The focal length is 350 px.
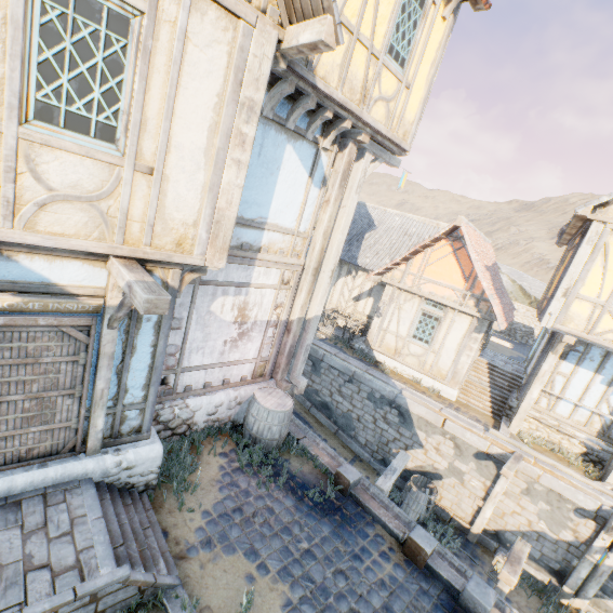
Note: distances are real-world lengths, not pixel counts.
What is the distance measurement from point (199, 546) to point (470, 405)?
37.5ft

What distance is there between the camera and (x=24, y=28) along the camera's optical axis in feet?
9.53

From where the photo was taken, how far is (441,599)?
551 centimetres

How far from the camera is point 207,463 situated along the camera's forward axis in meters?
6.69

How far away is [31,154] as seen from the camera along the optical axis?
3.22 meters

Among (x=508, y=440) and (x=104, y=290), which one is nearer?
(x=104, y=290)

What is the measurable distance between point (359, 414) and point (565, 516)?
21.8 feet

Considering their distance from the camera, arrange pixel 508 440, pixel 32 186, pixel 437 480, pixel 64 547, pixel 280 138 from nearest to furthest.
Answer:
pixel 32 186 < pixel 64 547 < pixel 280 138 < pixel 508 440 < pixel 437 480

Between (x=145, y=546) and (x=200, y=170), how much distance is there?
497 cm

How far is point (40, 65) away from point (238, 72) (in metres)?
1.98

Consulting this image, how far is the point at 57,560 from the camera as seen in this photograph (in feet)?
12.2

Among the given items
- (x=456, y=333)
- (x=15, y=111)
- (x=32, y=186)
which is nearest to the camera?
(x=15, y=111)

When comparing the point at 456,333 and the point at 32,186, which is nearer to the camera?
the point at 32,186

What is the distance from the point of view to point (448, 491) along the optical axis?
38.9ft

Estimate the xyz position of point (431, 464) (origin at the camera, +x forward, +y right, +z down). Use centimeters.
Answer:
(1211, 435, 551)

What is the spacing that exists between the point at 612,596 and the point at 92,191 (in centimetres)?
1536

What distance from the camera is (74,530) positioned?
406cm

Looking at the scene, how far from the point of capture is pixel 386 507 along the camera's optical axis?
7.02 metres

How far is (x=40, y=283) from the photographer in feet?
12.5

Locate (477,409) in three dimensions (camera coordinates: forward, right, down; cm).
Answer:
(1327, 645, 391)

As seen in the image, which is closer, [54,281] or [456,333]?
[54,281]

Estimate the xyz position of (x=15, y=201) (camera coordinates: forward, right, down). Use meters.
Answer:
(3.27, -2.82, -1.01)

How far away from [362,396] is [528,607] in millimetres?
7305
